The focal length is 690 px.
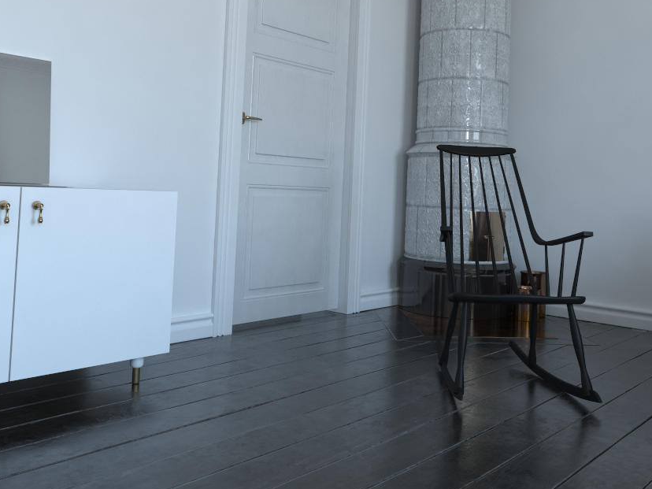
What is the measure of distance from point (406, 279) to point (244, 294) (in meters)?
1.20

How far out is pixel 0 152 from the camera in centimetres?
267

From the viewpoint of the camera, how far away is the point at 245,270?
381 cm

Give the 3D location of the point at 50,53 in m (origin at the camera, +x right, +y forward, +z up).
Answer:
(-1.13, 2.81, 0.78)

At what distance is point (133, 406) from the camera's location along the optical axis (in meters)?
2.46

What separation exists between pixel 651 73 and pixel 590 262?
1232 millimetres

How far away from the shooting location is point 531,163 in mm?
4628

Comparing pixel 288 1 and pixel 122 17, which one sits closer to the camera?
pixel 122 17

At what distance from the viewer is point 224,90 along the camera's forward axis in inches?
137

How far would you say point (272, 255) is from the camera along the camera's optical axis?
3939mm

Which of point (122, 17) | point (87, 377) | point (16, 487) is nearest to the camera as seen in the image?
point (16, 487)

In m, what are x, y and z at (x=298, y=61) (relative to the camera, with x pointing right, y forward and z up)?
(-0.16, 3.95, 1.06)

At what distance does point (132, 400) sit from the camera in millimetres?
2522

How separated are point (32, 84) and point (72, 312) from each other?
38.7 inches

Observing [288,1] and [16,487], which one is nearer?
[16,487]

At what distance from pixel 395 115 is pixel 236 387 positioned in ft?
8.15

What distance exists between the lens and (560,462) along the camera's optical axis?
2085 mm

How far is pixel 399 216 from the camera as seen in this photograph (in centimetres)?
473

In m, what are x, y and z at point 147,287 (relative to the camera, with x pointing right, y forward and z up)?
(-0.66, 2.62, -0.15)

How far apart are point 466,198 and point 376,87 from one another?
3.04 ft

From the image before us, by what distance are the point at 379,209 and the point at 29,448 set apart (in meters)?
2.87

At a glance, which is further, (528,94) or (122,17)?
(528,94)

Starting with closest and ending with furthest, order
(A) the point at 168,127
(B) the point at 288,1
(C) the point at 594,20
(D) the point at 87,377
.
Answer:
(D) the point at 87,377 → (A) the point at 168,127 → (B) the point at 288,1 → (C) the point at 594,20
